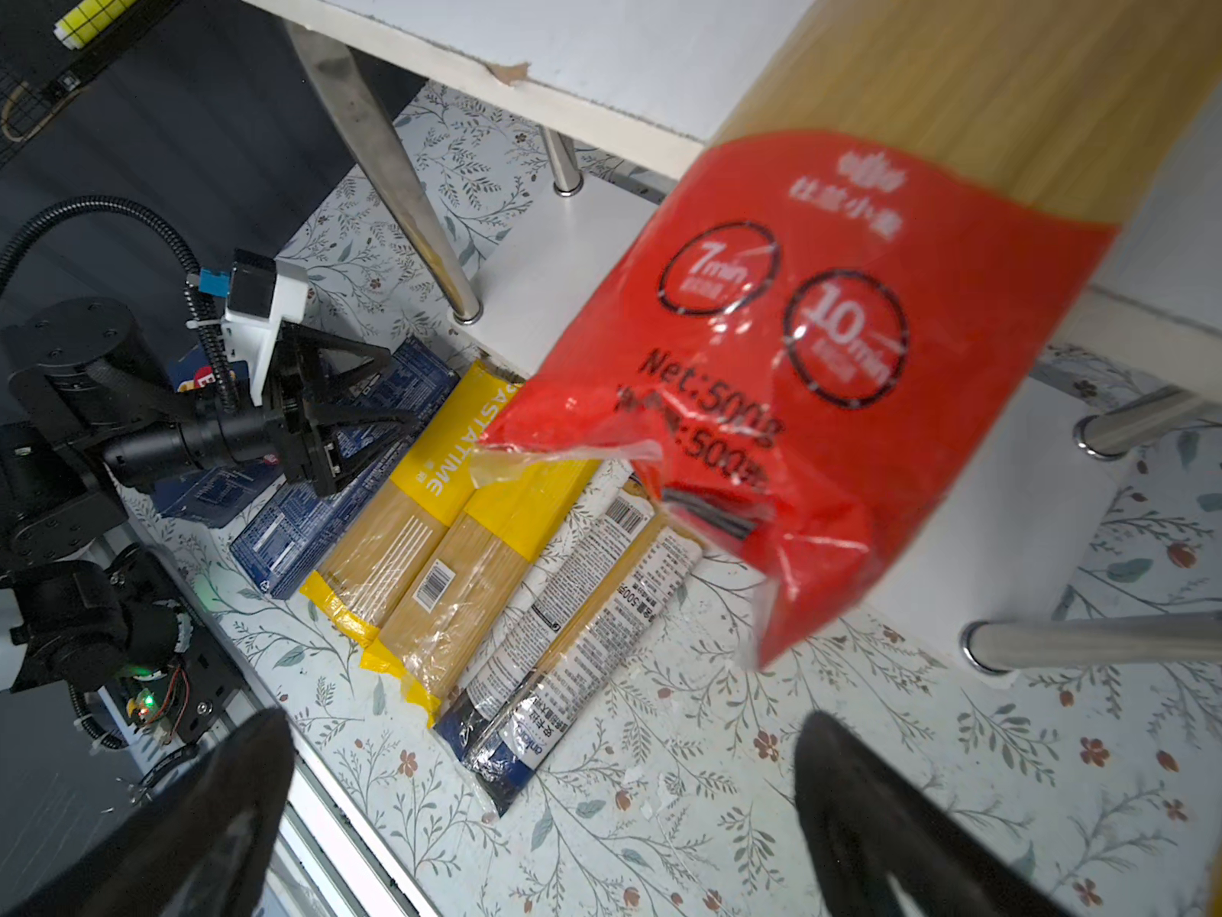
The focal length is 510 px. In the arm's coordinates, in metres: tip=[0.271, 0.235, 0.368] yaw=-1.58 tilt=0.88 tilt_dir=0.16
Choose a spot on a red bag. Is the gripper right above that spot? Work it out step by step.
Red bag: at (800, 348)
Spot straight below the gripper: (635, 696)
Gap right in the image ≈ 0.045 m
Gap up in the image ≈ 0.055 m
Image right, in the arm's axes = (cos(yaw), sin(yaw)) = (cos(-1.58), sin(-1.58)) = (-0.009, -1.000)
Image up, in the arm's axes = (-sin(yaw), cos(yaw)) = (1.000, -0.009)
Move = gap right × image right + gap up × image up = 0.045 × (-0.009, -1.000) + 0.055 × (1.000, -0.009) = (0.055, -0.045) m
New position = tip + move = (0.271, 0.235) + (0.055, -0.045) = (0.326, 0.190) m
Length of the move = √(0.055² + (-0.045)²) = 0.071 m
Lined up (within 0.02 m)? 0.071 ≥ 0.02, so no
